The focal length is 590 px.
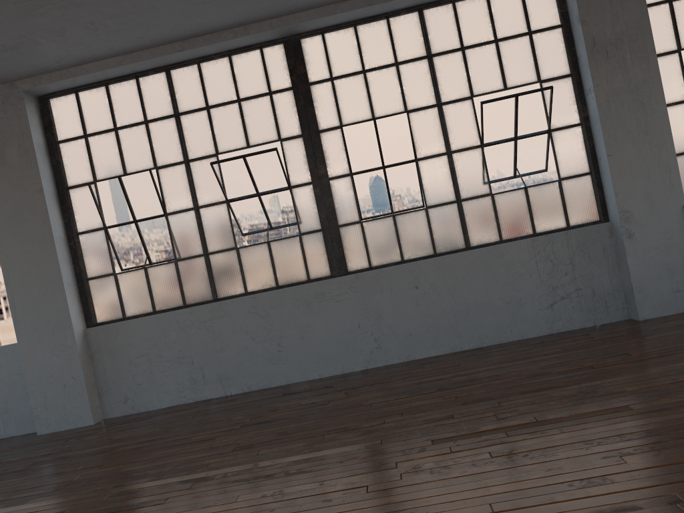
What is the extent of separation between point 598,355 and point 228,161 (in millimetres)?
3423

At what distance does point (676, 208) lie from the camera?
506 cm

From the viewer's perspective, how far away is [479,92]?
17.7ft

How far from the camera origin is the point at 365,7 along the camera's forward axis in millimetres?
5202

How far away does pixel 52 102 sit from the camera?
571 centimetres

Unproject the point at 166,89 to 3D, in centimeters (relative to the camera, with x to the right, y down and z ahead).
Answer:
(-166, -175, 562)

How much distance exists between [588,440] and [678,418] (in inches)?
17.6

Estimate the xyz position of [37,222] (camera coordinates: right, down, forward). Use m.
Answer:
(-2.82, -0.47, 5.49)

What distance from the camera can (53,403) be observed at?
5542 millimetres

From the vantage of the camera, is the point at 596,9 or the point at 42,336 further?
the point at 42,336

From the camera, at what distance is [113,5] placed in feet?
14.6

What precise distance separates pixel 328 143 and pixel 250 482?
338 centimetres

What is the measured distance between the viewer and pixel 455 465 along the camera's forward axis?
2.72 m

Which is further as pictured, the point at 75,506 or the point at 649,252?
the point at 649,252

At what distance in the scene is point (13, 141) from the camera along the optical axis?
5484mm

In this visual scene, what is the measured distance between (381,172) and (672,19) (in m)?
2.89

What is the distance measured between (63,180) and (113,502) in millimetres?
3599

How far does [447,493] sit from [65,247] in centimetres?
460

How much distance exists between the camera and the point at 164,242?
5766 mm

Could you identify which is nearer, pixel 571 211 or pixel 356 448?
pixel 356 448

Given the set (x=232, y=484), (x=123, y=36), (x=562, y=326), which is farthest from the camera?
(x=562, y=326)

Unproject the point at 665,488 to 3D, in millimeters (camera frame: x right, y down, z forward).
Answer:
(1148, 765, 2100)

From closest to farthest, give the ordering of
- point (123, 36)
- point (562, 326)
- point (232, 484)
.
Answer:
1. point (232, 484)
2. point (123, 36)
3. point (562, 326)
